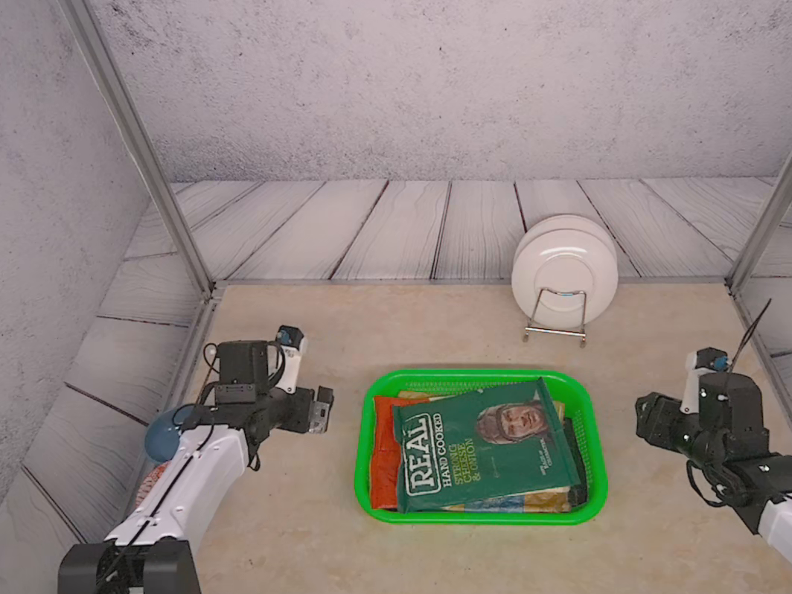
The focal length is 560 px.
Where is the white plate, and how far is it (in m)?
(566, 268), 1.047 m
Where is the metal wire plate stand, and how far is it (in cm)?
(581, 334), 110.8 cm
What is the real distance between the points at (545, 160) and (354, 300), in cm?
48.4
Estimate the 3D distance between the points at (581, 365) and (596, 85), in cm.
50.7
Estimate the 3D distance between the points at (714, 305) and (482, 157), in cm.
60.4
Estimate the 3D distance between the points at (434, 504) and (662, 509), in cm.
38.8
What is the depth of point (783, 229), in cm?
111.1
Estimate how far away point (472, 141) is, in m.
1.013
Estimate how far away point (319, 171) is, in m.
1.065
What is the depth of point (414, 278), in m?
1.263
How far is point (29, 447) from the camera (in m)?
0.740
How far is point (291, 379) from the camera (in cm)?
79.5
